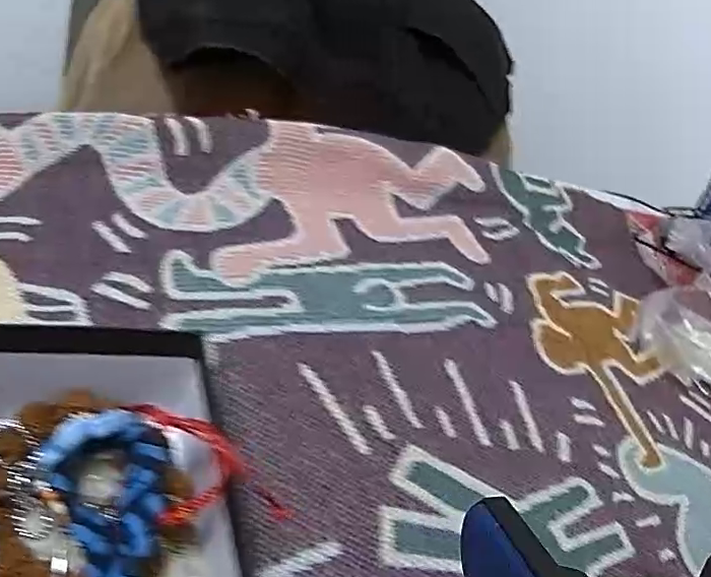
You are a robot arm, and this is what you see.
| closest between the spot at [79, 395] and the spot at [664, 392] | the spot at [79, 395] |
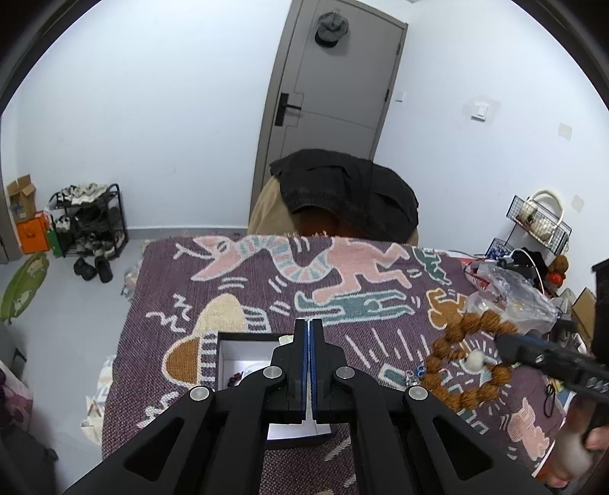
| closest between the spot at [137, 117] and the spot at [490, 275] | the spot at [490, 275] |
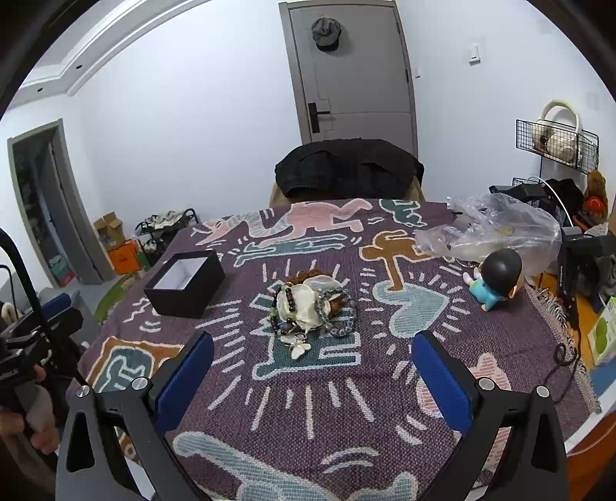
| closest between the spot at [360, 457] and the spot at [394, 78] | the spot at [360, 457] |
